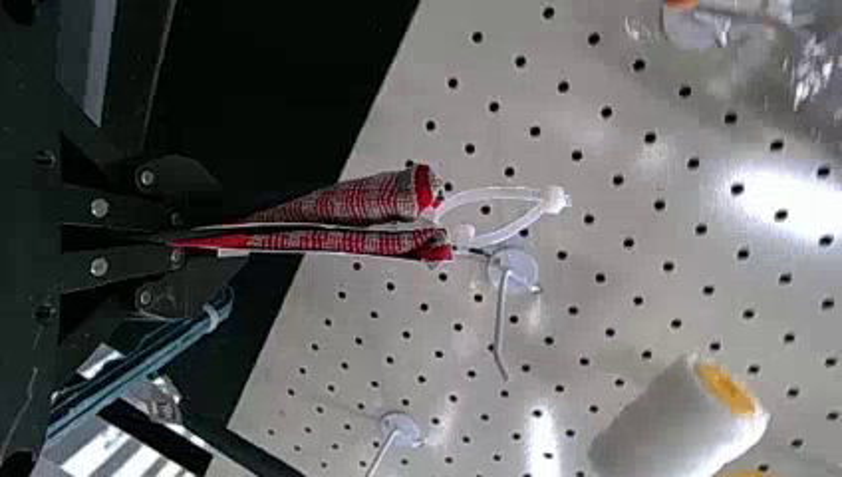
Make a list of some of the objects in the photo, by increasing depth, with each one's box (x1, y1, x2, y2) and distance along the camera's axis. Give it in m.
1. white paint roller: [590, 356, 769, 477]; 0.188 m
2. white pegboard hook: [489, 248, 542, 382]; 0.287 m
3. white pegboard hook: [365, 411, 425, 477]; 0.355 m

